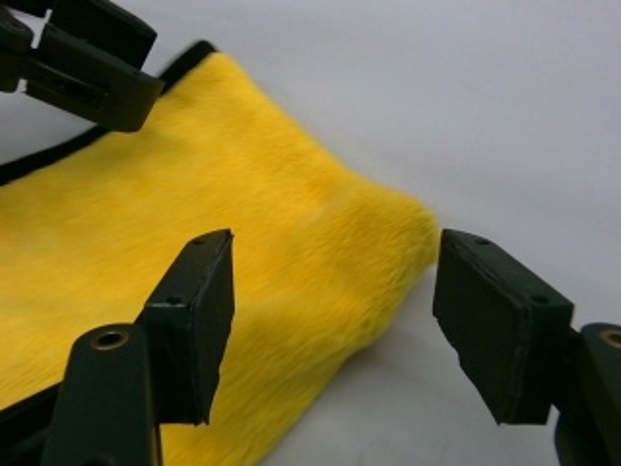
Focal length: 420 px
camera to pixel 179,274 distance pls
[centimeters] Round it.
The camera is 8 cm from pixel 179,274.
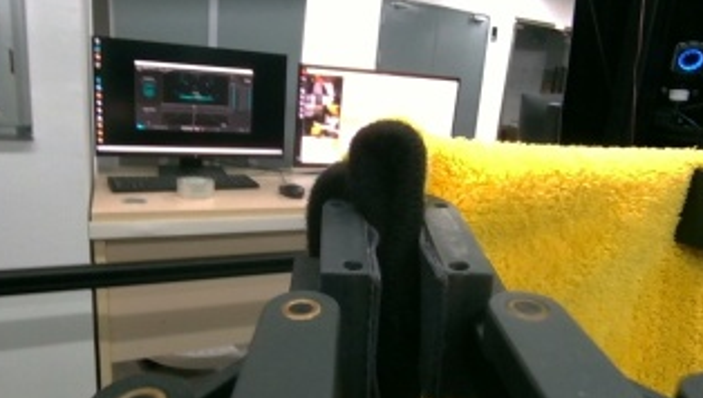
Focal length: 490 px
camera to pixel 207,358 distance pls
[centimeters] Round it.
The camera is 172 cm from pixel 207,358.
